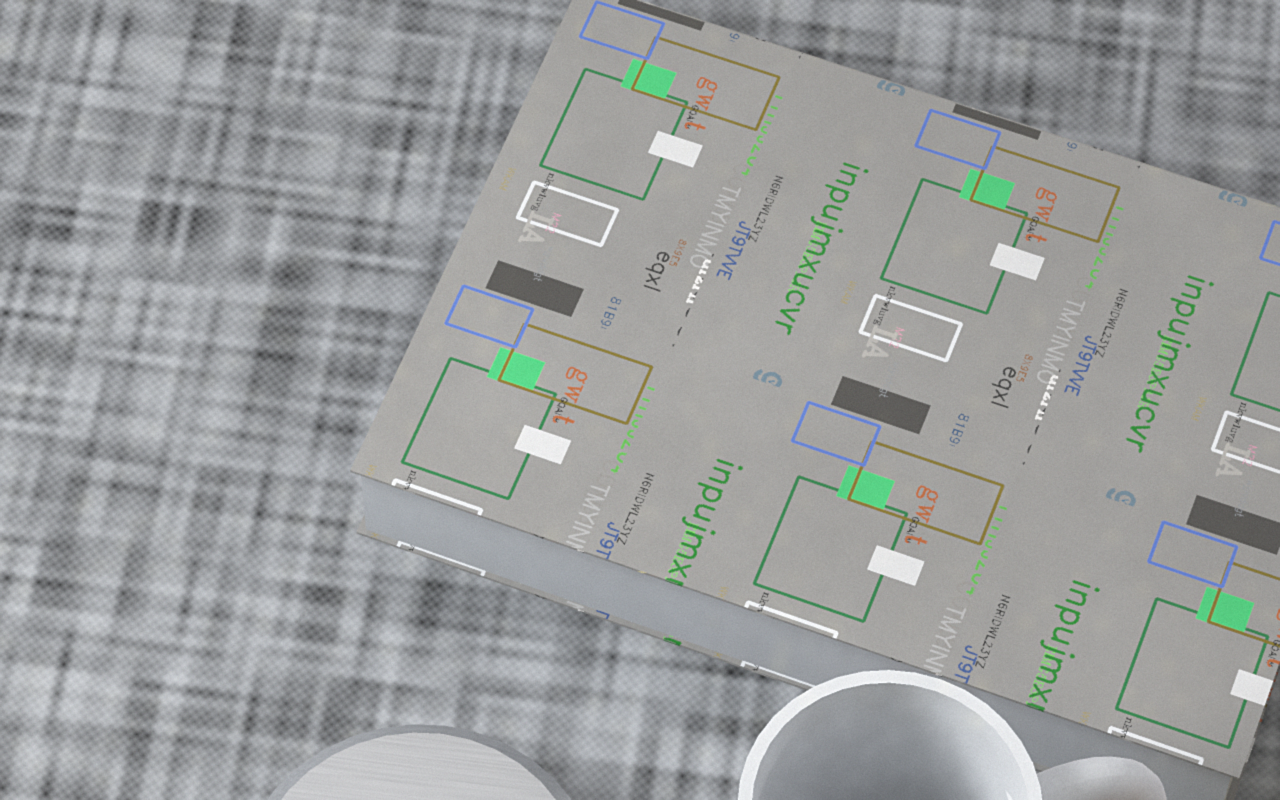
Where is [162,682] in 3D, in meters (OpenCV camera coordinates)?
(-0.117, 0.069, 1.098)

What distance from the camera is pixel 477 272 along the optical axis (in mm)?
1116

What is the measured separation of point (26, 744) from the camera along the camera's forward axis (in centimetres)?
108.9

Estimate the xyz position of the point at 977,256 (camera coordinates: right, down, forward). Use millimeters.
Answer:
(84, -36, 1120)

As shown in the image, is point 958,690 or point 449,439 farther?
point 449,439

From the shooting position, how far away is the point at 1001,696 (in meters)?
1.061

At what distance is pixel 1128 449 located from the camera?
1093mm

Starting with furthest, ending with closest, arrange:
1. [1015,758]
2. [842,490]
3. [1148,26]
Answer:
[1148,26]
[842,490]
[1015,758]

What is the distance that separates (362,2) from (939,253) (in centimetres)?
18.1

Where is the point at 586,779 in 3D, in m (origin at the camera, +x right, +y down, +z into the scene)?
(-0.013, 0.092, 1.086)

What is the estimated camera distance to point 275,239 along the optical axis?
3.804 ft

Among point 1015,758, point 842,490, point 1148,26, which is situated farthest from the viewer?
point 1148,26

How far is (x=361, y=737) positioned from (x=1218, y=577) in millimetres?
209

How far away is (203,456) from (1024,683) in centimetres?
21.8

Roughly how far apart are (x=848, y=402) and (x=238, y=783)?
0.175 m

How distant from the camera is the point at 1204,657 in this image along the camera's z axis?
3.498ft

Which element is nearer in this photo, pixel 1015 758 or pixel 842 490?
pixel 1015 758

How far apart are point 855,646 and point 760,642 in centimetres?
3.0

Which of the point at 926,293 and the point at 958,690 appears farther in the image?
the point at 926,293

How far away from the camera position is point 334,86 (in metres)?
1.183

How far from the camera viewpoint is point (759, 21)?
1.194 m

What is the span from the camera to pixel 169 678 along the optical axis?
3.603ft

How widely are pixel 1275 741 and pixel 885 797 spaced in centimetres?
11.8
